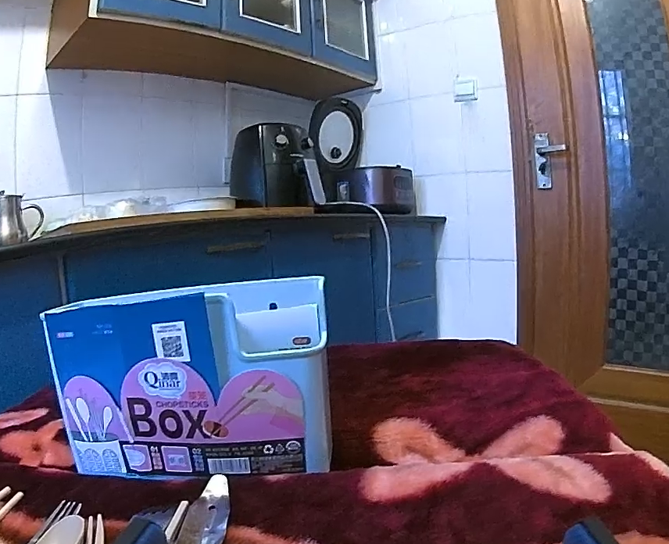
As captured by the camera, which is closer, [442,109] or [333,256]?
[333,256]

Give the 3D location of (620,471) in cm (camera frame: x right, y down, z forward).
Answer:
(16.7, 10.7, 22.3)

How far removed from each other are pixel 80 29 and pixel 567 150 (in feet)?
4.482

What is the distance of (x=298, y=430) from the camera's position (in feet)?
0.891

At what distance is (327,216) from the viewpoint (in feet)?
3.835

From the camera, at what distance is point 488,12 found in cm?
144.3

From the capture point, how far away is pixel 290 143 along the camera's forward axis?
1343 mm

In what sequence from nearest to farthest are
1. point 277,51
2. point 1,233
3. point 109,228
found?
point 109,228 → point 1,233 → point 277,51

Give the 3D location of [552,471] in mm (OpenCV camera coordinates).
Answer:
(124, 108, 233)

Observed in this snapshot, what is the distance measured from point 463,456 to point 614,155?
1.293m

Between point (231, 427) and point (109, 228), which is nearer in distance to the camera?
point (231, 427)

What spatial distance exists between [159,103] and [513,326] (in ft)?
4.395

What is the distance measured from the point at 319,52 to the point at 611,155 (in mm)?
952

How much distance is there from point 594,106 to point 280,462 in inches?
56.36

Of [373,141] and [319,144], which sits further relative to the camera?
[373,141]

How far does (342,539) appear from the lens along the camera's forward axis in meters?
0.195

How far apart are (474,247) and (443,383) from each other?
1231mm

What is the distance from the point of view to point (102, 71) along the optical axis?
1207mm

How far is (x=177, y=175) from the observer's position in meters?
1.422

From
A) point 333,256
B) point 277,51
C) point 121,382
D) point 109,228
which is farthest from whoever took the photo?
point 277,51

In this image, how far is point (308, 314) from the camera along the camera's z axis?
0.321 metres

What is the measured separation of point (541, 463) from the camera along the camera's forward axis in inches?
9.56

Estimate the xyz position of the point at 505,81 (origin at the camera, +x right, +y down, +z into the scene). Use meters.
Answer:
(0.539, -0.658, 1.437)
